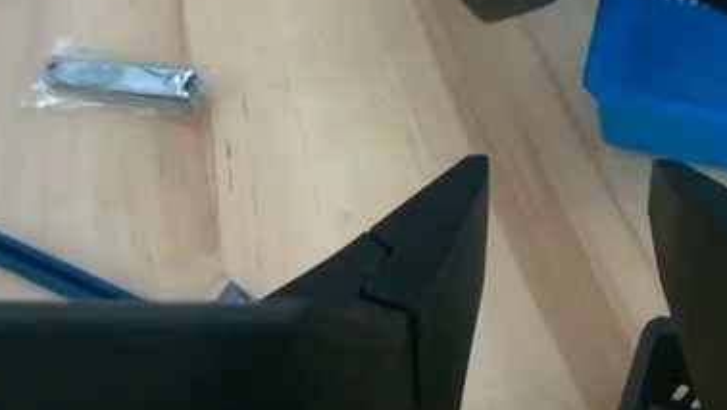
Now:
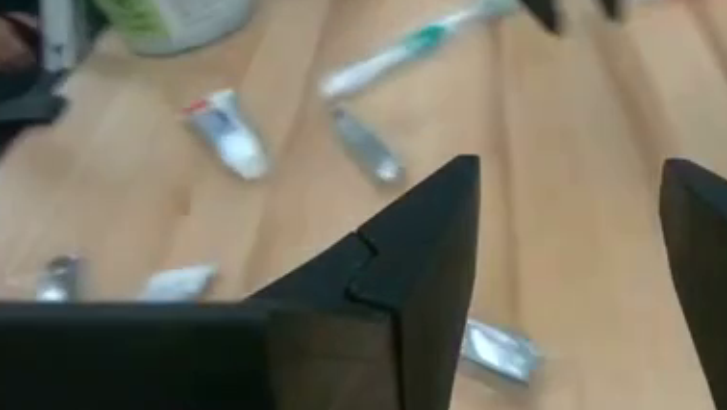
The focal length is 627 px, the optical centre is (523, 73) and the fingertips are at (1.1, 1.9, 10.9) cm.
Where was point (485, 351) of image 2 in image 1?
[143, 83]
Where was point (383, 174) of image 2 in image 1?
out of view
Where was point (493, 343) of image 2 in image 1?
[154, 74]
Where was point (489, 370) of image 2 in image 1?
[146, 96]
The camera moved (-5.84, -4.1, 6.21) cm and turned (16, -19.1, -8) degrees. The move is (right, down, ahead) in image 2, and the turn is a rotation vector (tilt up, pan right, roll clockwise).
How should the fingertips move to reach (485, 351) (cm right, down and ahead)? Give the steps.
In image 1: (143, 83)
Lens distortion: small
With the camera's turn undone = (143, 83) rotated by (-16, 19.1, 8) degrees = (372, 216)
Disparity in y = 216 - 351 = -135 px
Pixels from centre = 216 - 73 = 143 px
Depth = (focal length * move down - pixels from centre * move ahead) / disparity = (627 * (-4.1) - 143 * 6.21) / (-135) = (-2570.7 - 888.03) / (-135) = -3458.73 / (-135) = 25.6 cm
Right of the camera = (x - centre x) * depth / focal length = (485 - 523) * 25.6 / 627 = -1.6 cm
Down from the camera = (y - centre y) * depth / focal length = (351 - 73) * 25.6 / 627 = 11.4 cm
From the fingertips = (right, down, depth) - fingertips = (-1.6, 11.4, 25.6) - (1.1, 1.9, 10.9) = (-2.7, 9.5, 14.7) cm
Would closing now pinch that exact spot? no
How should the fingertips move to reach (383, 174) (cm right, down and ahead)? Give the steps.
In image 1: out of view, so can't triangulate
Estimated depth: about 33.8 cm
Right of the camera = (x - centre x) * depth / focal length = (383 - 523) * 33.8 / 627 = -7.5 cm
Down from the camera = (y - centre y) * depth / focal length = (174 - 73) * 33.8 / 627 = 5.4 cm
From the fingertips = (right, down, depth) - fingertips = (-7.5, 5.4, 33.8) - (1.1, 1.9, 10.9) = (-8.6, 3.5, 22.9) cm
Would closing now pinch that exact spot? no
